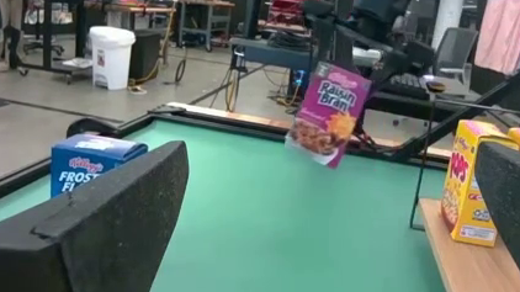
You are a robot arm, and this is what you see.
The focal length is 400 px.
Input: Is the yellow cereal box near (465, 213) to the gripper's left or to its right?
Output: right
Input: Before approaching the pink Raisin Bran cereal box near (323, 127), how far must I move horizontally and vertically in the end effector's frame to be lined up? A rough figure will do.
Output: 2 centimetres to the right, 16 centimetres down
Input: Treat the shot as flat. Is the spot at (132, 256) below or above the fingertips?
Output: below
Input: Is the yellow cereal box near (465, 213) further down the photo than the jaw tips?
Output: yes
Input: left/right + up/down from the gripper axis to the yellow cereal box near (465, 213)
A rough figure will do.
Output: 17 centimetres to the right, 22 centimetres down
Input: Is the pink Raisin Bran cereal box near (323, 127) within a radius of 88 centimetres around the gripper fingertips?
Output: yes
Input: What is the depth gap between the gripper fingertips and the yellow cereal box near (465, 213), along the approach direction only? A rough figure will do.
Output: around 27 centimetres
